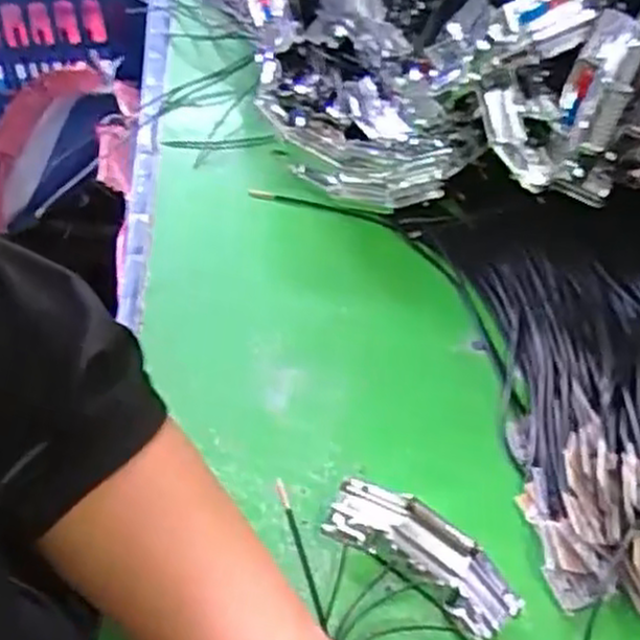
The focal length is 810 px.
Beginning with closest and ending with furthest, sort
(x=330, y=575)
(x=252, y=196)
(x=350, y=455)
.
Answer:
(x=330, y=575), (x=350, y=455), (x=252, y=196)

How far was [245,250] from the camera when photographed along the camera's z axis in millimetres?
563

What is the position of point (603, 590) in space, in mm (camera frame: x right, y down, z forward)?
(138, 132, 401)

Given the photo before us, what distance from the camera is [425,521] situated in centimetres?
40.8

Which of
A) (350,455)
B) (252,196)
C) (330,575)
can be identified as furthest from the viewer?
(252,196)

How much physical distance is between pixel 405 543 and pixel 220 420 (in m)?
0.128

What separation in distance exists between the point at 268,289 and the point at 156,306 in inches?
2.98

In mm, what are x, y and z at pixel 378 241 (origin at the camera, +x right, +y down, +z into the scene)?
(40, -55, 564)

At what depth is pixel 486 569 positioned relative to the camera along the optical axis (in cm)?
39.3

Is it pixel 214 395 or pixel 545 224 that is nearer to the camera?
pixel 214 395

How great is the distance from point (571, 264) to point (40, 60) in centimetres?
75.2

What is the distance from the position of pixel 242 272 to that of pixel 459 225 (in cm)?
15.2

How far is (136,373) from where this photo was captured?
0.351 meters

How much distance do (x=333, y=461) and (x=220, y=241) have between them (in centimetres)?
19.9

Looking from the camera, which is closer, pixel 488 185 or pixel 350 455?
pixel 350 455

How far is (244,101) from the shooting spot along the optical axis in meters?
0.652

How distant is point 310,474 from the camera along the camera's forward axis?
441 millimetres

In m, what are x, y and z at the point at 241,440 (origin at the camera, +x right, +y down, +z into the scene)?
(-0.044, 0.068, 0.455)

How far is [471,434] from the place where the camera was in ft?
1.530

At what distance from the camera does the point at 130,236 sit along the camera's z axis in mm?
597

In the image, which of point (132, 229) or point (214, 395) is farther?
point (132, 229)

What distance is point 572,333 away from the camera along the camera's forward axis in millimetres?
495

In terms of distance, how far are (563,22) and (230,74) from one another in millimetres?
292
